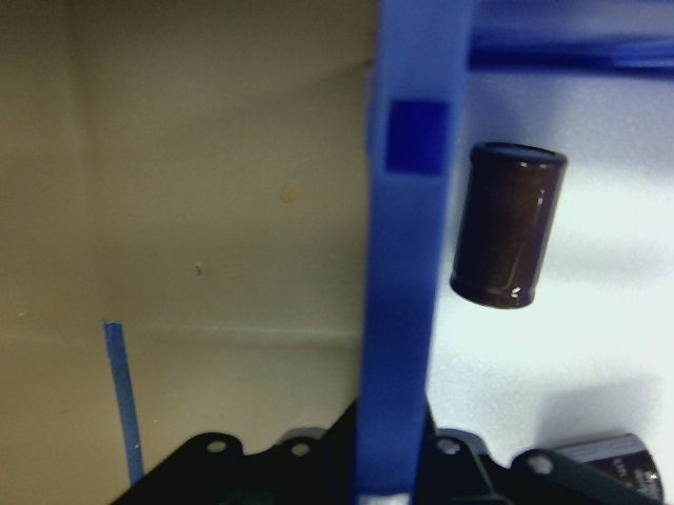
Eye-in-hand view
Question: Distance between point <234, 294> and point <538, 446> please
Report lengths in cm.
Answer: Somewhere around 18 centimeters.

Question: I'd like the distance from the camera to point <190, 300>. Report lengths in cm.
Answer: Close to 24 centimeters.

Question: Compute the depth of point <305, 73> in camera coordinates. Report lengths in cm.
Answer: Maybe 20 centimeters.

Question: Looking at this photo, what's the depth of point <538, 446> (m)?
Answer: Estimated at 0.26 meters.

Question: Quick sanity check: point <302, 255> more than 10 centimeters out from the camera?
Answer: yes

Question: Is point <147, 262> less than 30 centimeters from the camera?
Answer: yes

